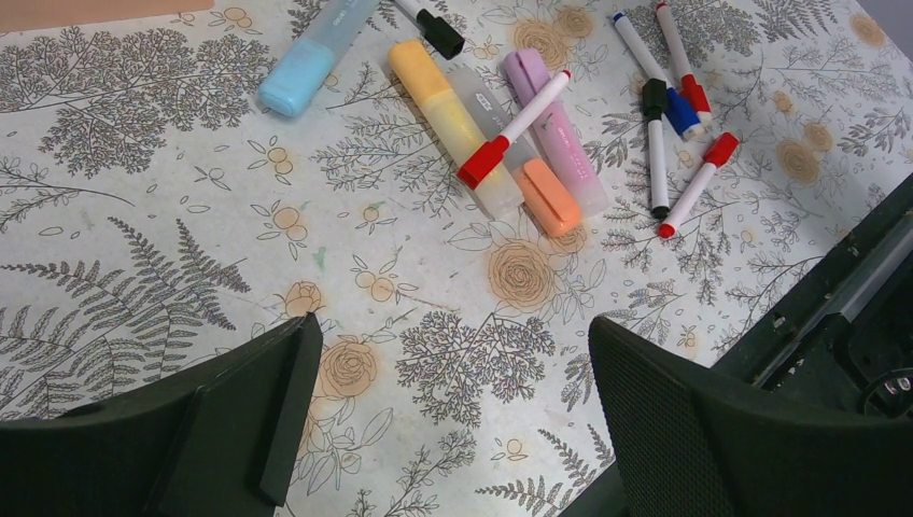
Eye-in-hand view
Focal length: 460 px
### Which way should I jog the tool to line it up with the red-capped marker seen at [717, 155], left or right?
right

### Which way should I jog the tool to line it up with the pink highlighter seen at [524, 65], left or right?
right

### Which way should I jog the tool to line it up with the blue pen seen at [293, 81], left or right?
left

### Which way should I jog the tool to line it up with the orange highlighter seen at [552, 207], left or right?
right

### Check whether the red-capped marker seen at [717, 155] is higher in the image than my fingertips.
yes

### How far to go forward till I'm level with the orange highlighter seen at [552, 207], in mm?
about 110mm

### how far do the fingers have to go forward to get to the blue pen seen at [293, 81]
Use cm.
about 14.6cm

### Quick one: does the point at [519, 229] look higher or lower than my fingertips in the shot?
higher

